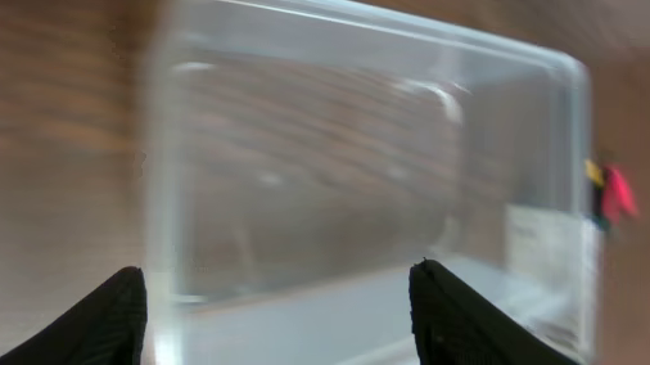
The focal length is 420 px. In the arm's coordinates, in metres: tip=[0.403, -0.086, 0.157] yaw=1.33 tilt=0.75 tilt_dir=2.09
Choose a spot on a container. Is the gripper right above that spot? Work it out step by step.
Container: at (365, 131)
Where the gripper would land: (124, 200)
Gap right in the picture: about 0.183 m
Gap up in the picture: about 0.044 m
Picture right, in the arm's axes = (cos(yaw), sin(yaw)) = (cos(1.33), sin(1.33)) = (0.238, 0.971)
Picture up, in the arm's axes = (-sin(yaw), cos(yaw)) = (-0.971, 0.238)
Move = gap right * picture right + gap up * picture up = 0.183 * (0.238, 0.971) + 0.044 * (-0.971, 0.238) = (0.001, 0.188) m
Target = tip + move = (0.403, -0.086) + (0.001, 0.188) = (0.404, 0.102) m
Length of the move = sqrt(0.001^2 + 0.188^2) = 0.188 m
Lined up (within 0.02 m)? 0.188 >= 0.02, so no
